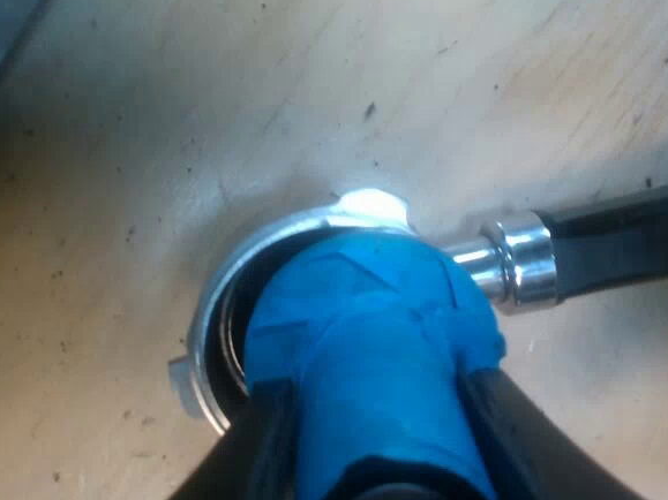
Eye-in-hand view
1. Let me know the depth of the metal holder seen at (224,281).
15.1 centimetres
2. Which of these is closer to the viewer: pixel (477,399) or the wooden bench seen at (150,114)?
pixel (477,399)
3. Please report the distance between the lens and the blue tamper seen at (370,322).
11.6 centimetres
4. Estimate how far from the lens pixel (478,304) is.
13.1 centimetres
5. Along the camera's depth axis, how much farther is pixel (537,177) than pixel (383,378)?
9.7 centimetres
6. Check: pixel (406,128) nearer than 10 centimetres to camera? Answer yes or no.
no
